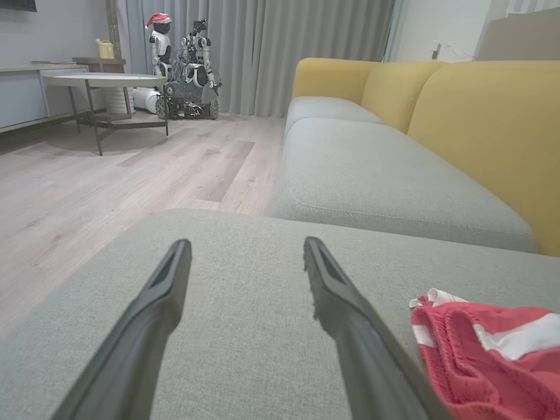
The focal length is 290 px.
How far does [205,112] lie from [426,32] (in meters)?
2.121

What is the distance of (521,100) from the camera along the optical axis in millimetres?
814

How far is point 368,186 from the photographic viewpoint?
68.6 centimetres

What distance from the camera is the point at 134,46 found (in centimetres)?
339.3

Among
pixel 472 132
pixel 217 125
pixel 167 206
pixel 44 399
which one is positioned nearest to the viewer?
pixel 44 399

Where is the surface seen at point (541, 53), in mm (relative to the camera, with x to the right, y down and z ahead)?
(1012, -608, 1185)

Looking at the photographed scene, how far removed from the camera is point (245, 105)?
3.655m

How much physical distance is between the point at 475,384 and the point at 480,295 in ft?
0.558

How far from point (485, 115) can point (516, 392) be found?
38.97 inches

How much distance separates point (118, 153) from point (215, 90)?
169.0 cm

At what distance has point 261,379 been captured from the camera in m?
0.218

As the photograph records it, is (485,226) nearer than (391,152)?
Yes

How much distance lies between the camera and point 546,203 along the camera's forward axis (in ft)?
2.228

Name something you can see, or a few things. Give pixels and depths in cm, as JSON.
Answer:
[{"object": "yellow sofa backrest", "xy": [514, 134], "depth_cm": 81.6}, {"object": "round table", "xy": [105, 81], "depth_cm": 166.5}, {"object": "garment", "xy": [501, 361], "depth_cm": 20.4}]

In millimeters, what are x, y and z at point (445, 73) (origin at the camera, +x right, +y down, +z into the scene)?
(699, -579, 1297)

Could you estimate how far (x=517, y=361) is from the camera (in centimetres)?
21.5

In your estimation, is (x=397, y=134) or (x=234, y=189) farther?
(x=234, y=189)

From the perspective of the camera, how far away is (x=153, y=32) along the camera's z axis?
3037mm
